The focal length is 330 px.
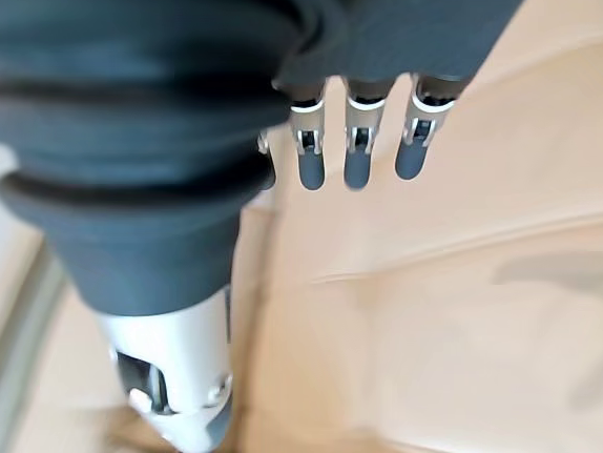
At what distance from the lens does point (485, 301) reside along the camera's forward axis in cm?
41.5

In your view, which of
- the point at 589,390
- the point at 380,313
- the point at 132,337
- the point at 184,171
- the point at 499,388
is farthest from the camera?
the point at 380,313

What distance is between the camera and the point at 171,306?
0.07 metres

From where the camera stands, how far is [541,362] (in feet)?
1.12

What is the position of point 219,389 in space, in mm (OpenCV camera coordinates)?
(-24, 48, 95)

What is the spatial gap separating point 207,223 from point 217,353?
0.04 metres

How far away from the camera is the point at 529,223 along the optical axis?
1.308 feet

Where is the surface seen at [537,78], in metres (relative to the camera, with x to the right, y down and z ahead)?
(0.300, -0.187, 0.445)

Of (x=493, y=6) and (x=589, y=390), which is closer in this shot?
(x=493, y=6)

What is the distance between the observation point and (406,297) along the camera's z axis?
0.55 m

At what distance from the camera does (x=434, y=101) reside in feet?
0.45

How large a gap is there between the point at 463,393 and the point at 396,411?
115 millimetres

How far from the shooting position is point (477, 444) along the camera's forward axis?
14.67 inches

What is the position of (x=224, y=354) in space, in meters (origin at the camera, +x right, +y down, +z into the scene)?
(-0.022, 0.036, 0.091)

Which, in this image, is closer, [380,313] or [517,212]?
[517,212]

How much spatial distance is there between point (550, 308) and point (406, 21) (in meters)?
0.39

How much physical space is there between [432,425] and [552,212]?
30.3cm

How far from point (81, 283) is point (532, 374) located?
1.387 feet

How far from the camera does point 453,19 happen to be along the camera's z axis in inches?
2.83

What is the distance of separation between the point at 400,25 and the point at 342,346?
519mm

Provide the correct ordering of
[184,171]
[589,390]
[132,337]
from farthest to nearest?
[589,390], [132,337], [184,171]

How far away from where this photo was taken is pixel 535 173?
0.41 meters

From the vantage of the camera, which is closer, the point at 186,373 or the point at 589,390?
the point at 186,373
